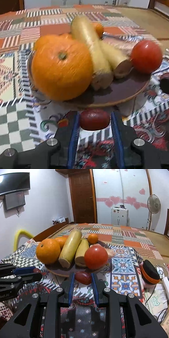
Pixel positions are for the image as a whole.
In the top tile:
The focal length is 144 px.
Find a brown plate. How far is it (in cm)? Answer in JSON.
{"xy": [119, 94], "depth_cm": 18.1}
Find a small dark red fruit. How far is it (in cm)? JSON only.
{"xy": [94, 119], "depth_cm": 11.3}
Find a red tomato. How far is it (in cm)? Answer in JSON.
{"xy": [146, 56], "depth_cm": 18.2}
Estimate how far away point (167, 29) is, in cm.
104.3
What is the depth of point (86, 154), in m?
0.134
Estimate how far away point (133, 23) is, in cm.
99.1
